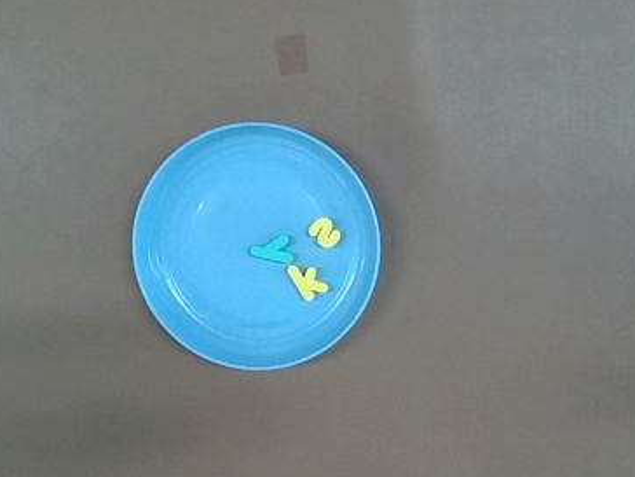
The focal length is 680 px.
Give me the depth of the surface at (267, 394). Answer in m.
0.574
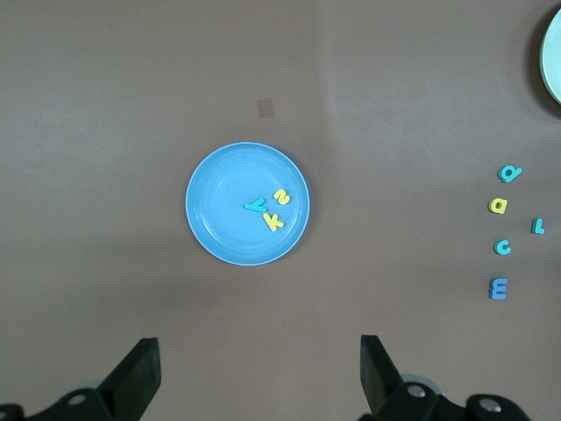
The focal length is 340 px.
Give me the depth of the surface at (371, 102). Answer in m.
0.548
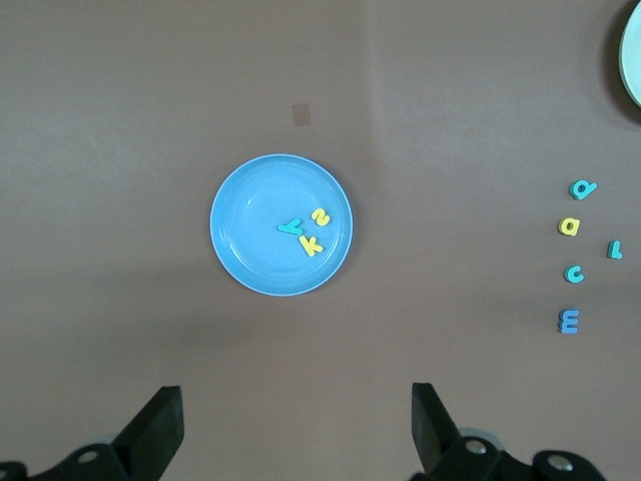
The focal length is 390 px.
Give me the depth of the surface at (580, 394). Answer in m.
0.600
